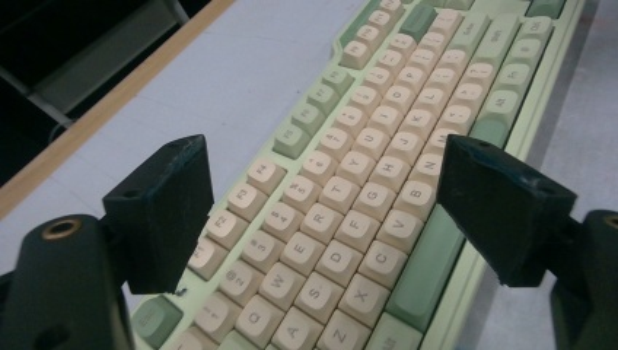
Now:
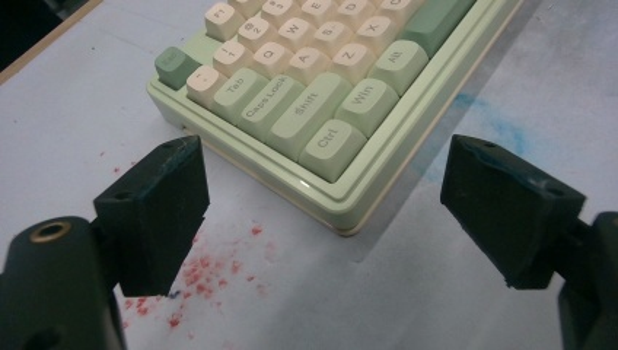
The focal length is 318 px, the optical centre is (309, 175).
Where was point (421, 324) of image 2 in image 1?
out of view
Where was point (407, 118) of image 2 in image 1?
out of view
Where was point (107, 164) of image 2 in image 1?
out of view
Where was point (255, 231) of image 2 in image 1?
out of view
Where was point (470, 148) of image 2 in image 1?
on the gripper
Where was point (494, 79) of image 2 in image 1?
[488, 332]
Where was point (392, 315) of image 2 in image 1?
out of view
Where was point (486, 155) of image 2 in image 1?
on the gripper
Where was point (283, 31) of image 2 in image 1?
[267, 285]
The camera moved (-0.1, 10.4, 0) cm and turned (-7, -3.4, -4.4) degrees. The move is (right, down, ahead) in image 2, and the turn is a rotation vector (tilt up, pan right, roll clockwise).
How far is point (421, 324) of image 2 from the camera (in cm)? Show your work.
Same point in image 1: out of view, so can't triangulate
Depth ≈ 10.6 cm
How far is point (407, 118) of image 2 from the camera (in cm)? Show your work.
Same point in image 1: out of view, so can't triangulate
Depth ≈ 12.5 cm
